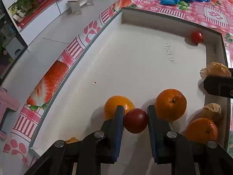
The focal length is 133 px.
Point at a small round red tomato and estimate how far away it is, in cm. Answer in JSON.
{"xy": [136, 120], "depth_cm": 10.7}
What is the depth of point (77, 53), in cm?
20.4
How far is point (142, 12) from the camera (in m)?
0.242
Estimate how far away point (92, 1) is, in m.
1.446
